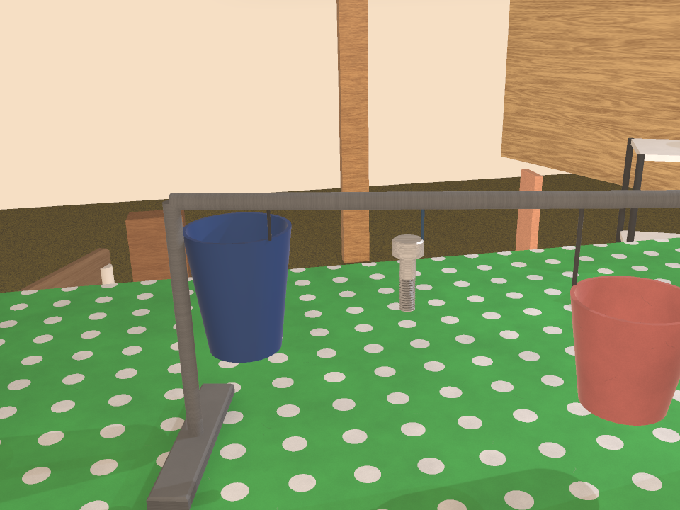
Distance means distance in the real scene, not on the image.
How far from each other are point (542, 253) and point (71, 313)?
63.7 cm

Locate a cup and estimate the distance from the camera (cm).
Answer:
[240,282], 49.7 cm

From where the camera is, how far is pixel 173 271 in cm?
50.0

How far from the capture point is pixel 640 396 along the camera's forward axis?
453 millimetres

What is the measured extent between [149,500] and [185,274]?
16.2cm

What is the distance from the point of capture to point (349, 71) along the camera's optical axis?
3.30m

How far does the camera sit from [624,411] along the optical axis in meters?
0.46

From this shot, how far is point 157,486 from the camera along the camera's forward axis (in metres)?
0.49

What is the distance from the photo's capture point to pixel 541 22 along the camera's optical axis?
5.50m

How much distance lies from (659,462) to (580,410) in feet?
0.27

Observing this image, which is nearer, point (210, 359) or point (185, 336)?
point (185, 336)

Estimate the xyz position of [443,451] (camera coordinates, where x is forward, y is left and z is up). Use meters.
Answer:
(0.542, -0.082, -0.157)

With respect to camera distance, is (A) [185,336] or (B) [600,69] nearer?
(A) [185,336]

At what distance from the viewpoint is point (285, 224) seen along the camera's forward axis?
1.761ft

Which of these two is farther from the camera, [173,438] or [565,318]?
[565,318]

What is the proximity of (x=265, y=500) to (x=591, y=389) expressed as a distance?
24.4cm

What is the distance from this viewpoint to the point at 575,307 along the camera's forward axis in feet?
1.53

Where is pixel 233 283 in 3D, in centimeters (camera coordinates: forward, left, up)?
(49.7, 7.8, -2.1)
